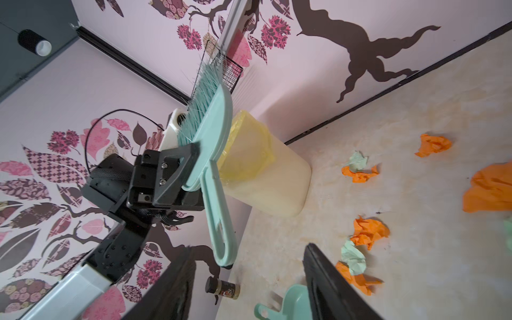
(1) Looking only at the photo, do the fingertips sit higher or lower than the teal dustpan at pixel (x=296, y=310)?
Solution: higher
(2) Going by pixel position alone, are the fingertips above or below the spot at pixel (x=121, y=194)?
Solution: below
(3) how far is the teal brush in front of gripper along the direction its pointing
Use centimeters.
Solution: 12.2
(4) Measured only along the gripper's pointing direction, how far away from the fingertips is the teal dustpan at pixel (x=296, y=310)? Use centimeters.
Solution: 13.7
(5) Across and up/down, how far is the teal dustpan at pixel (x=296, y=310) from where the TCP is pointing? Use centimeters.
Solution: right: 10.4; down: 36.8
